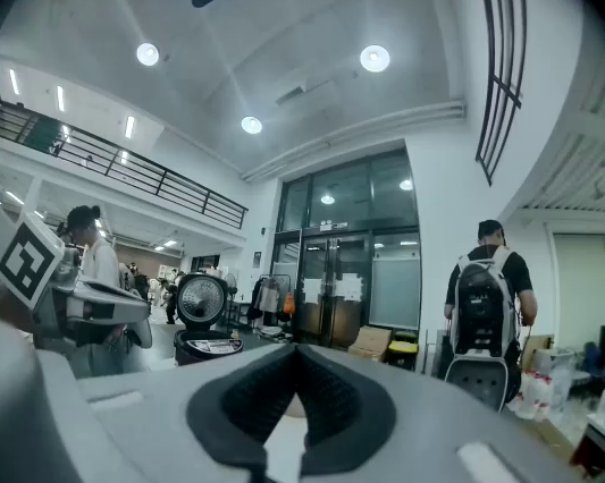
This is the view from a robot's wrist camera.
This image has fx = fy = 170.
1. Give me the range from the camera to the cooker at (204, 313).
Close to 0.75 meters.
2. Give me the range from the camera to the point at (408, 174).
Close to 3.21 meters.
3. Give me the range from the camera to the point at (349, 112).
Close to 3.24 meters.
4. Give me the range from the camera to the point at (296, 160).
Close to 4.55 meters.
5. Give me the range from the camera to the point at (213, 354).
Close to 0.44 meters.
